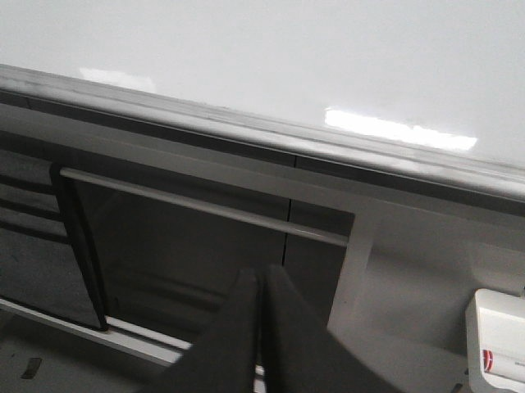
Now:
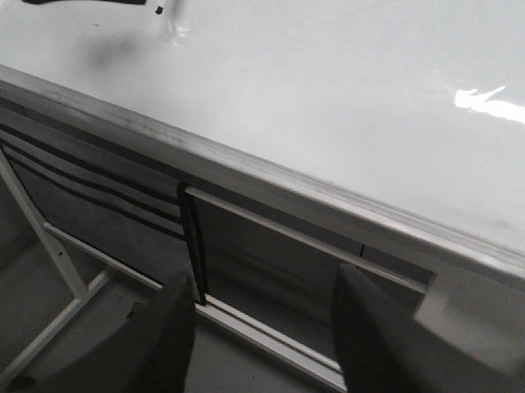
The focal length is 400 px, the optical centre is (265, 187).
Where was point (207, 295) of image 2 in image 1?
[108, 318]
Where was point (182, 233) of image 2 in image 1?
[64, 234]
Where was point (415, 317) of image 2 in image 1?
[339, 281]
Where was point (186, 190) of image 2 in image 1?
[61, 172]
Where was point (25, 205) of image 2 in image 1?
out of view
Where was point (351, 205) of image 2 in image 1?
[250, 129]
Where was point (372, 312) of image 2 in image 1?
on the gripper
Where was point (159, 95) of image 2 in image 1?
[7, 34]
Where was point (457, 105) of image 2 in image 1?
out of view
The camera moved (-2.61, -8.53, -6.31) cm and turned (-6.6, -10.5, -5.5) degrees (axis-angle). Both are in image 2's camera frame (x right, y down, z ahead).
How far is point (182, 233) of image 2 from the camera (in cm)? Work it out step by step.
In image 1: (64, 234)
Lens distortion: small
Without the rotation = (64, 234) rotated by (6.6, 10.5, 5.5) degrees = (148, 171)
Parallax in y = 171 - 233 = -62 px
Pixels from centre = 171 - 187 = -16 px
Depth = (focal length * move down - pixels from centre * move ahead) / parallax = (400 * (-8.53) - (-16) * (-6.31)) / (-62) = (-3412 - 100.96) / (-62) = -3512.96 / (-62) = 56.7 cm
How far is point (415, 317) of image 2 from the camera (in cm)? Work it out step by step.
In image 1: (339, 281)
Lens distortion: small
Without the rotation = (339, 281) rotated by (6.6, 10.5, 5.5) degrees = (408, 247)
Parallax in y = 247 - 317 = -70 px
Pixels from centre = 247 - 187 = 60 px
Depth = (focal length * move down - pixels from centre * move ahead) / parallax = (400 * (-8.53) - 60 * (-6.31)) / (-70) = (-3412 - (-378.6)) / (-70) = -3033.4 / (-70) = 43.3 cm
